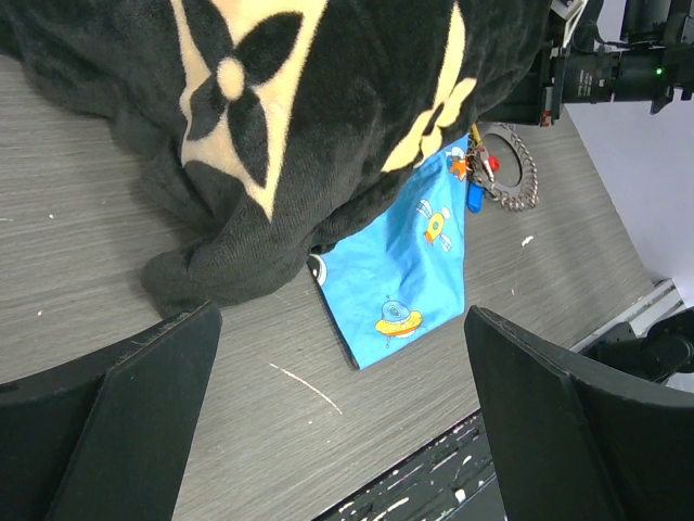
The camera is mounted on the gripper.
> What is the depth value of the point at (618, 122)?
29 in.
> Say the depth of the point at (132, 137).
13 in.
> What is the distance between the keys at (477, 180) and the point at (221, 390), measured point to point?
16 in.
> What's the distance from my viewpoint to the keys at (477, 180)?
22 in.
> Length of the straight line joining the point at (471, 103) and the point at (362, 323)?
9 in.
